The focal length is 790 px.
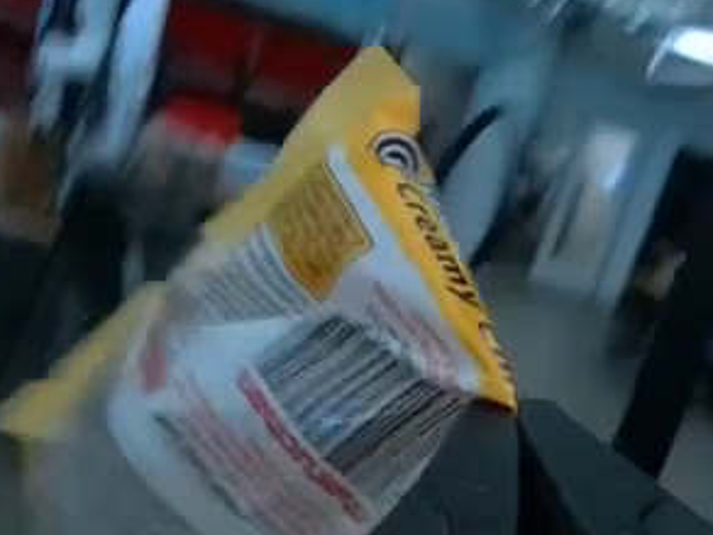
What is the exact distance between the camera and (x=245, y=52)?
15.102ft

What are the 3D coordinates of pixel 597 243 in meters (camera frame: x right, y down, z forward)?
(1.637, -0.166, 5.243)

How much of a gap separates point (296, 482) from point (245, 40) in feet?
15.551

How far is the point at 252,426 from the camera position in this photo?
0.393 feet

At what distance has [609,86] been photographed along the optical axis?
5020 mm

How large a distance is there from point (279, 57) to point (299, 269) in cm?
474.7

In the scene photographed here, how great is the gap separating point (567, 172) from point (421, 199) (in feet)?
17.307

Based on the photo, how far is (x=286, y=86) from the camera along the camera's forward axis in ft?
15.258

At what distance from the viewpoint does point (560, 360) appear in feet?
16.608

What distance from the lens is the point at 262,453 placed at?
0.388 feet

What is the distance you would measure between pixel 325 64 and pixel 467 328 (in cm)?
487.3

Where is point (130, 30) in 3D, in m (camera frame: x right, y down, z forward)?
(-0.649, -0.687, 2.411)

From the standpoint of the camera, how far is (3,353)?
305.9cm

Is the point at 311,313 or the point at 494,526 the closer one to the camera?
the point at 494,526

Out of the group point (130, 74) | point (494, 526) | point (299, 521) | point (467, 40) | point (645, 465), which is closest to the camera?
point (494, 526)

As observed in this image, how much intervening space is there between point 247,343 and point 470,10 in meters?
5.151

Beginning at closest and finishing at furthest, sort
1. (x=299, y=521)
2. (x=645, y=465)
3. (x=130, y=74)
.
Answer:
1. (x=299, y=521)
2. (x=645, y=465)
3. (x=130, y=74)

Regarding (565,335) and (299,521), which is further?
(565,335)

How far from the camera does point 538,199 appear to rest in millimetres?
5220

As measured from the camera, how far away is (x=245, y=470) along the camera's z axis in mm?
119

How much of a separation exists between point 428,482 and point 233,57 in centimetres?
469.1

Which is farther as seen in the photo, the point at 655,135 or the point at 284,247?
the point at 655,135

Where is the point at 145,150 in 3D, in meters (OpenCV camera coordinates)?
(-0.686, -0.383, 2.714)
